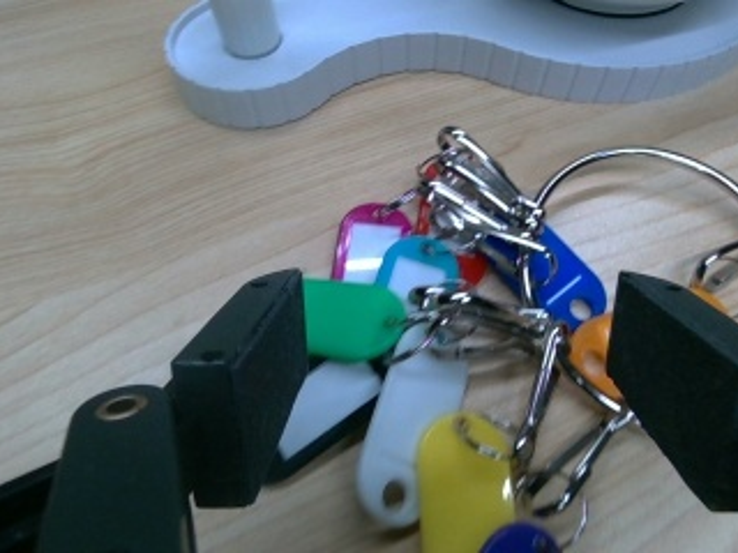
Which is the far one, point (621, 491) or point (526, 137)?
Answer:
point (526, 137)
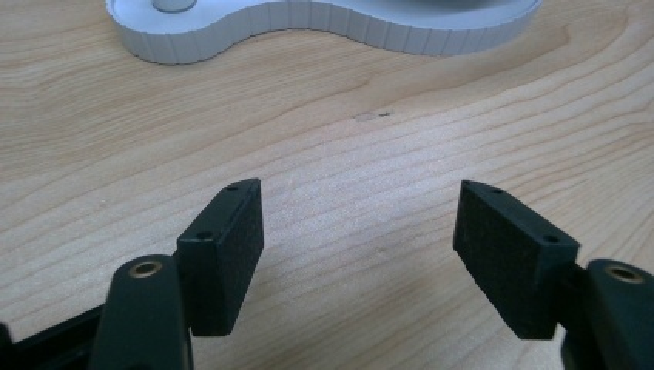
Which is the far one, point (162, 71) or point (440, 343)?
Answer:
point (162, 71)
